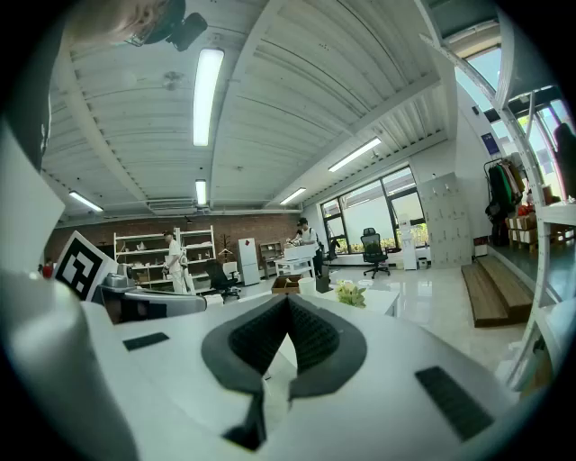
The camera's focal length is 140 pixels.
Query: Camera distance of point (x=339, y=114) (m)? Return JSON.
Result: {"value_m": 1.65}
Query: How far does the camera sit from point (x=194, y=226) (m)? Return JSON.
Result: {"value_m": 3.75}
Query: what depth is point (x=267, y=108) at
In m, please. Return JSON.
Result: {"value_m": 1.45}
